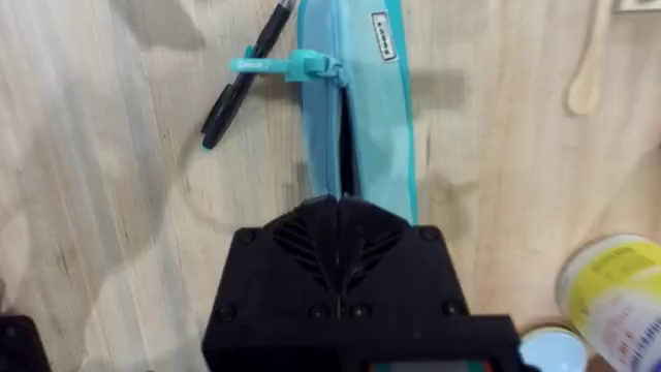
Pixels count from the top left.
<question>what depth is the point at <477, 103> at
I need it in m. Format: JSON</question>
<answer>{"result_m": 0.319}</answer>
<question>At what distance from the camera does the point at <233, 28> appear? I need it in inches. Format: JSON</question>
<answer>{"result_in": 11.6}</answer>
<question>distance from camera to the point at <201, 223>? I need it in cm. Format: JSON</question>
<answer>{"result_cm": 34.0}</answer>
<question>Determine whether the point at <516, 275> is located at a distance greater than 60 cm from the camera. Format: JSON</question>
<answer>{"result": false}</answer>
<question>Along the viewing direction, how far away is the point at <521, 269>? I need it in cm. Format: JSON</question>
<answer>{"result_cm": 36.5}</answer>
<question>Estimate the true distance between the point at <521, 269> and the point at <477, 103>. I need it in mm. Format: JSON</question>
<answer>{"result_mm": 168}</answer>
